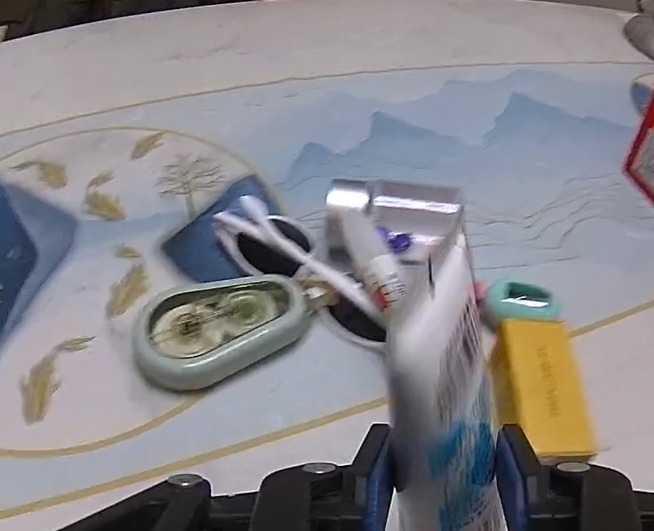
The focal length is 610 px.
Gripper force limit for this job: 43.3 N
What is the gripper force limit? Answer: The gripper force limit is 43.3 N.
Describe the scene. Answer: A gripper holds a white and blue package above a pale surface decorated with blue mountains and gold leaf shapes. Around it lie white-framed sunglasses, a pale green oval object, a shiny silver object and a yellow box. Part of a red-edged item shows at the right.
I'd like to know which is nearer the camera: the point at (216,333) or the counter at (45,60). Answer: point at (216,333)
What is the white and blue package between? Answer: The gripper's two jaws
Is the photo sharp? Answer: No, it looks somewhat blurry, especially around the held package.
